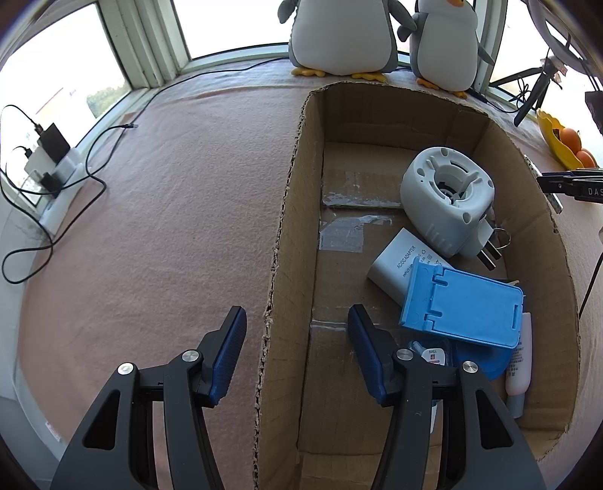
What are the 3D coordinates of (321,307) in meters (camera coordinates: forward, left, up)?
(0.132, -0.015, -0.033)

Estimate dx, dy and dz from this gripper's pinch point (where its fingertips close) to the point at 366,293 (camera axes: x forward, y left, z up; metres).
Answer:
(0.003, -0.043, 0.009)

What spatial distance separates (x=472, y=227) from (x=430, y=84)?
34.9cm

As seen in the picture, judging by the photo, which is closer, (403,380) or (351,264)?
(403,380)

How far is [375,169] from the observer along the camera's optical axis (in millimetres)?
175

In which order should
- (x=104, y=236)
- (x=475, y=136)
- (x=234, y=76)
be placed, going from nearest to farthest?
(x=475, y=136) < (x=104, y=236) < (x=234, y=76)

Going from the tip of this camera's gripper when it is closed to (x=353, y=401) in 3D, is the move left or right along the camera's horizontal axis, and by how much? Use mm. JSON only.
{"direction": "right", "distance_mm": 32}

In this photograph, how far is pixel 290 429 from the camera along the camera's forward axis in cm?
8.6

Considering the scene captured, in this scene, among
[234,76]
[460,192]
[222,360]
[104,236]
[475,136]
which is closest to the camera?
[222,360]

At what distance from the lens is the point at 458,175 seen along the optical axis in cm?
11.2

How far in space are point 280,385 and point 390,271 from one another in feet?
0.259

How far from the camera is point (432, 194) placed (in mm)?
105

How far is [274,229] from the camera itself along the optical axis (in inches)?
6.44

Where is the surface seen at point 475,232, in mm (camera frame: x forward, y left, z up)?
(107, -106, 11)

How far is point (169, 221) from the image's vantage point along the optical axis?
17.9 cm

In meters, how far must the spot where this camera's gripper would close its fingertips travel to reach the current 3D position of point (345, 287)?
0.033

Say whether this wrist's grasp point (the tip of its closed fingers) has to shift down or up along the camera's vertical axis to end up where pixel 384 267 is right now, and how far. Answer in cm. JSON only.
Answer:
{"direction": "up", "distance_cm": 2.6}

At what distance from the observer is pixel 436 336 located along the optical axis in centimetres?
10.3

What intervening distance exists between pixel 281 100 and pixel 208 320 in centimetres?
26.6

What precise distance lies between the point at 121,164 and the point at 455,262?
1.271ft

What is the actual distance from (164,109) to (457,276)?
0.447m

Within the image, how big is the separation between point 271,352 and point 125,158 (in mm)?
330

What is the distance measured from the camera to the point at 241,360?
12.5 centimetres

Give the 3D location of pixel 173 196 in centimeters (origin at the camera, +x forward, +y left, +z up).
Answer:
(19.1, 11.4, 5.0)

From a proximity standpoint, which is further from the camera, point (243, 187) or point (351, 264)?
point (243, 187)

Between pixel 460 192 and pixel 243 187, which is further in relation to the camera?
pixel 243 187

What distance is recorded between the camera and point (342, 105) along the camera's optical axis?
0.164m
